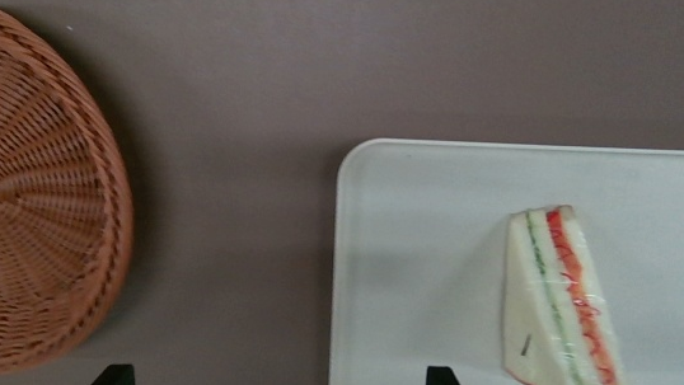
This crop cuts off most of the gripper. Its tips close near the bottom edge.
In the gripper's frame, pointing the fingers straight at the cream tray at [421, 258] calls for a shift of 3.8 inches right and 1.0 inches down.
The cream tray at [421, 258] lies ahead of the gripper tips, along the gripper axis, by 9.5 inches.
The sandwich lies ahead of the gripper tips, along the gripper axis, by 6.9 inches.
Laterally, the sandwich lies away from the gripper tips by 7.2 inches right.
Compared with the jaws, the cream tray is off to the right.
